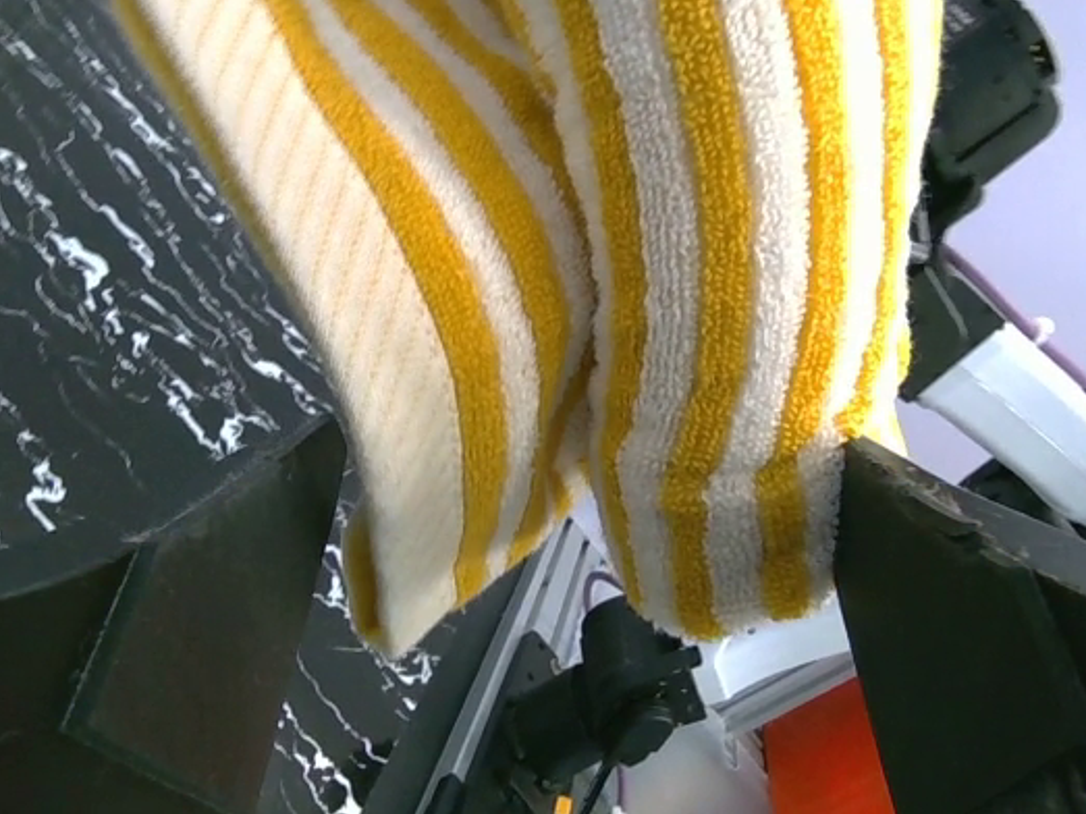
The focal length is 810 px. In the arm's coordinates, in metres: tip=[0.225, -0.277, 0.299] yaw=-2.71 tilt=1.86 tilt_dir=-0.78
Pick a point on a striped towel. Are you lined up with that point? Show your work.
Striped towel: at (565, 279)
Spot straight below the gripper: below the image
Gap right in the image ≈ -0.031 m
Gap up in the image ≈ -0.023 m (measured parallel to the ground, though from here the point appears above the landing spot)
Image right, in the arm's axes = (cos(yaw), sin(yaw)) = (cos(-2.71), sin(-2.71)) = (-0.908, -0.418)
Image up, in the arm's axes = (-sin(yaw), cos(yaw)) = (0.418, -0.908)
Move = gap right × image right + gap up × image up = -0.031 × (-0.908, -0.418) + (-0.023) × (0.418, -0.908) = (0.019, 0.034) m
Goal = tip + move = (0.225, -0.277) + (0.019, 0.034) = (0.244, -0.243) m
Length of the move = √(0.019² + 0.034²) = 0.039 m
Lined up (within 0.02 m)? 0.039 ≥ 0.02, so no
